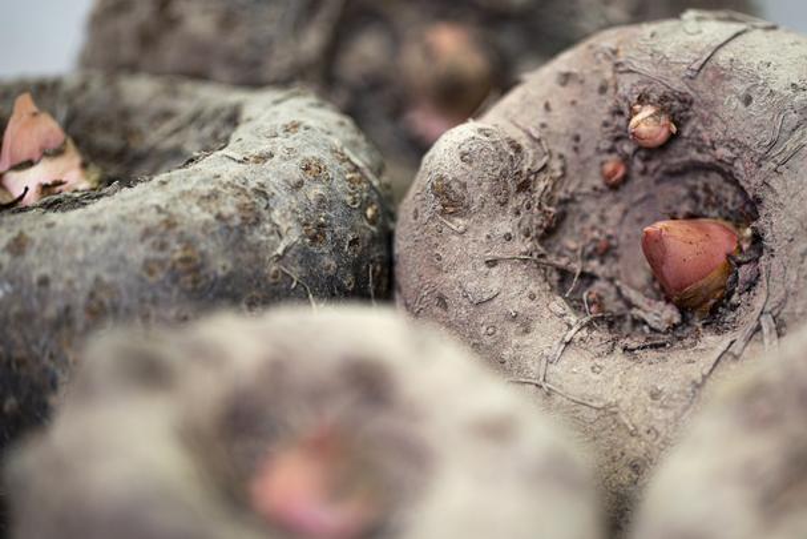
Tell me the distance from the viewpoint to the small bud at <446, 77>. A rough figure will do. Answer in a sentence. The camera is 14 inches from the small bud at <446, 77>.
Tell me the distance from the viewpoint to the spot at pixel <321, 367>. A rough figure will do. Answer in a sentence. The camera is 8 inches from the spot at pixel <321, 367>.
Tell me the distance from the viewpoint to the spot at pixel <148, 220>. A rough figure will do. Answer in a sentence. The camera is 10 inches from the spot at pixel <148, 220>.
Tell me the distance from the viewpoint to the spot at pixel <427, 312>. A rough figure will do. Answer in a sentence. The camera is 11 inches from the spot at pixel <427, 312>.
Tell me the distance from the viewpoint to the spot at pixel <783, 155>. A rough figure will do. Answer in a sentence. The camera is 10 inches from the spot at pixel <783, 155>.
